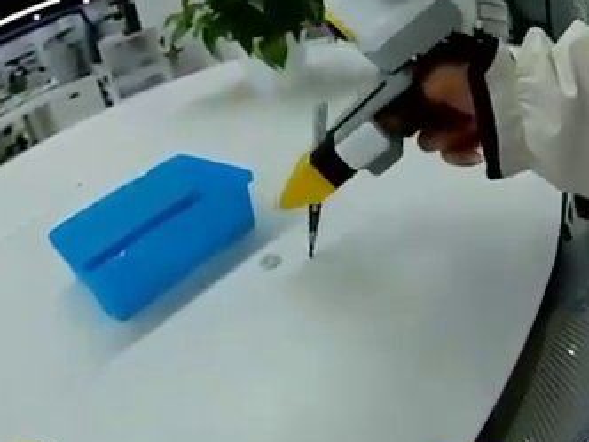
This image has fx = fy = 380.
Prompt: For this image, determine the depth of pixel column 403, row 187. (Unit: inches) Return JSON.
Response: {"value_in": 15}

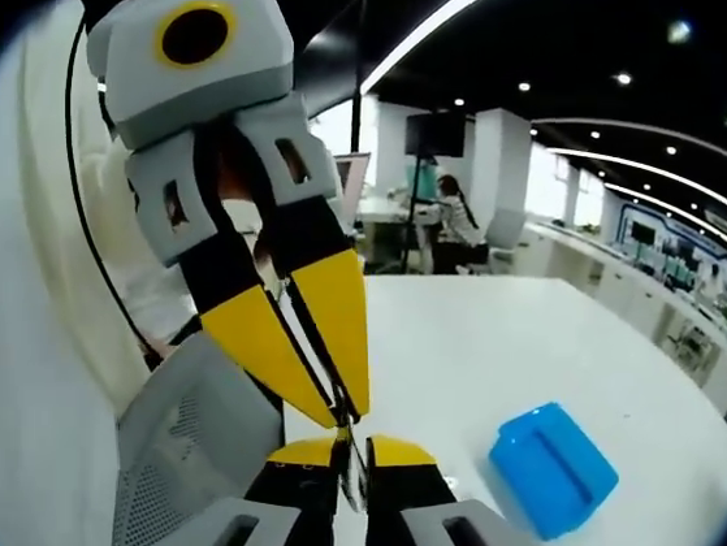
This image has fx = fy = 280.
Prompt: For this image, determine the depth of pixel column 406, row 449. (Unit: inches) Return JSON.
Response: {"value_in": 3}

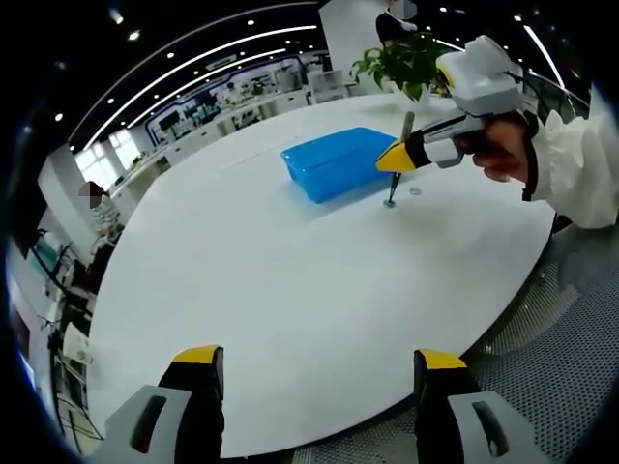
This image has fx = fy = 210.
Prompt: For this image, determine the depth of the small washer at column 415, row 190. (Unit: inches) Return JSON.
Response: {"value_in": 10}

